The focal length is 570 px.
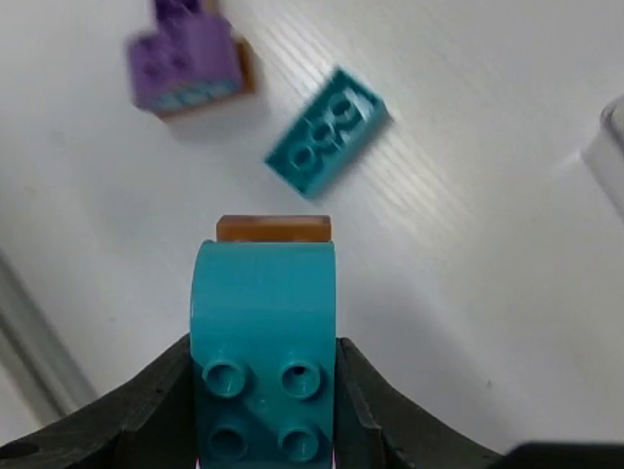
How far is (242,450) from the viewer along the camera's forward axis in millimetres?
121

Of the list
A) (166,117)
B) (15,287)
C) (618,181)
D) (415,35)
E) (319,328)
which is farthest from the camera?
(15,287)

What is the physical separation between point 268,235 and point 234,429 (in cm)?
5.4

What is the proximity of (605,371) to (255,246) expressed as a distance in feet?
0.728

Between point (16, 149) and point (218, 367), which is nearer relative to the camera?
point (218, 367)

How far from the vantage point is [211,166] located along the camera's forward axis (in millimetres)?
338

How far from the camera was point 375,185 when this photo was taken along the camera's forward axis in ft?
1.022

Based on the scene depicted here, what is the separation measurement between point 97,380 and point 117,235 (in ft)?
0.307

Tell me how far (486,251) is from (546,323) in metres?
0.047

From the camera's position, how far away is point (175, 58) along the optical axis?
29.3cm

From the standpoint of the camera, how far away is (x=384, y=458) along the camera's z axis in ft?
0.231

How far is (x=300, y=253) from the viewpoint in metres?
0.131

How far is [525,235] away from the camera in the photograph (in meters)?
0.290

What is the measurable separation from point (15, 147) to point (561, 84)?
1.104 feet

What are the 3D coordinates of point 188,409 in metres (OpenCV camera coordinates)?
(-0.026, 0.037, 0.116)

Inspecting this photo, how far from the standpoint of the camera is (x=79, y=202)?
0.361m

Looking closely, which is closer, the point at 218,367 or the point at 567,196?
the point at 218,367

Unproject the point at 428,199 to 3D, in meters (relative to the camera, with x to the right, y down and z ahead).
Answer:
(0.061, -0.018, 0.304)

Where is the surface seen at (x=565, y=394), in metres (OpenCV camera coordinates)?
(0.126, 0.080, 0.280)

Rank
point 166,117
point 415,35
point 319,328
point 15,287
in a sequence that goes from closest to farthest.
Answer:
point 319,328 < point 415,35 < point 166,117 < point 15,287

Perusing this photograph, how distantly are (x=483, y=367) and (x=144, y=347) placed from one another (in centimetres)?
19.9

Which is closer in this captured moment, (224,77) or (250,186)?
(224,77)

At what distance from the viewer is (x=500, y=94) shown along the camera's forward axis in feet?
0.978
